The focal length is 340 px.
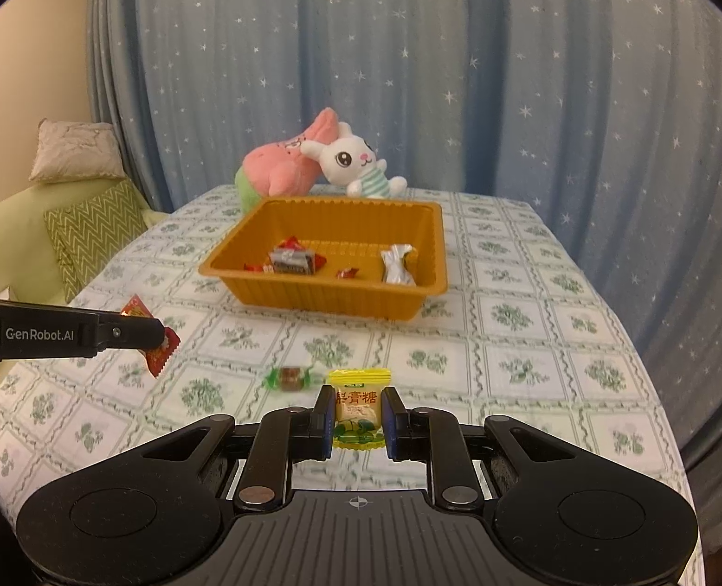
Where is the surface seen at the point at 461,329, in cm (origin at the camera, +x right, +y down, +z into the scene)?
(11.1, 4.0, 37.3)

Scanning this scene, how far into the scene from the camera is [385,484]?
0.748 ft

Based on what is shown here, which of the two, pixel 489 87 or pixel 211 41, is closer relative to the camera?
pixel 489 87

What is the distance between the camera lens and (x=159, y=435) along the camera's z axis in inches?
10.00

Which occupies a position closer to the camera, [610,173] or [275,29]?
[610,173]

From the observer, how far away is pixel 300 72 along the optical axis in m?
0.85

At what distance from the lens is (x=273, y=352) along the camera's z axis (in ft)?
1.14

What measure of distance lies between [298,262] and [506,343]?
23.8 cm

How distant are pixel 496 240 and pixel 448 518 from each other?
56.1cm

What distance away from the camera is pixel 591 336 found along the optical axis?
35.5cm

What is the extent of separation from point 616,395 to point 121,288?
26.51 inches

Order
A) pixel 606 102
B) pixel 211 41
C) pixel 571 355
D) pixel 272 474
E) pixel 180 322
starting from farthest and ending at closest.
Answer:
pixel 211 41, pixel 606 102, pixel 180 322, pixel 571 355, pixel 272 474

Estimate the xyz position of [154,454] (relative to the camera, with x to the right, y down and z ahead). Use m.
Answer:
(-0.048, 0.037, 0.064)

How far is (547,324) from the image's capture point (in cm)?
37.6

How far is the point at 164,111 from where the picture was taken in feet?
3.54

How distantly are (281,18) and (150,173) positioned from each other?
2.901 ft

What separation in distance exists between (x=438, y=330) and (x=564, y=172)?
63.6 centimetres

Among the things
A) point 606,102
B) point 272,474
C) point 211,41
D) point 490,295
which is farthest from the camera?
point 211,41

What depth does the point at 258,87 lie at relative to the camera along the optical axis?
0.87m

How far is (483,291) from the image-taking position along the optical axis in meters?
0.43

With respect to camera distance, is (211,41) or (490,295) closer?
(490,295)

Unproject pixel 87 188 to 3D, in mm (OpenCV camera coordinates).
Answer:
(-1080, -434, 1019)

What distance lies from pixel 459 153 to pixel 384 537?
78.9 cm
